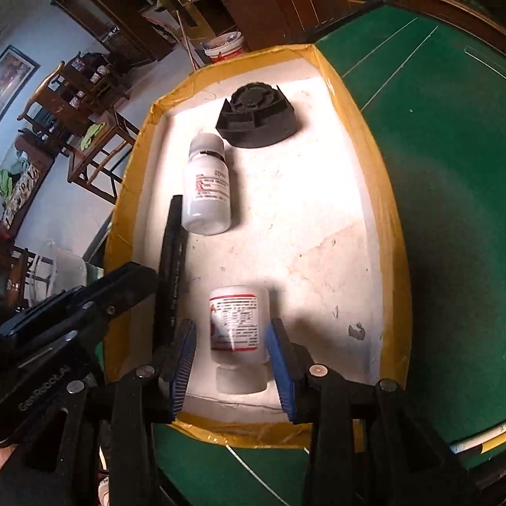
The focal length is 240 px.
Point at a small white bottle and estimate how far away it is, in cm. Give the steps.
Position in the image: (206, 215)
Endpoints: (183, 183), (229, 183)
Size in pixels = 229 - 183 = 46 px
True size ≈ 3.4 cm
Distance from the camera = focal length · true size / size in pixels = 240 · 3.4 / 46 = 17.7 cm
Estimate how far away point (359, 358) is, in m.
0.119
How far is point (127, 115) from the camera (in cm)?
207.5
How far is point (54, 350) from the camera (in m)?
0.075
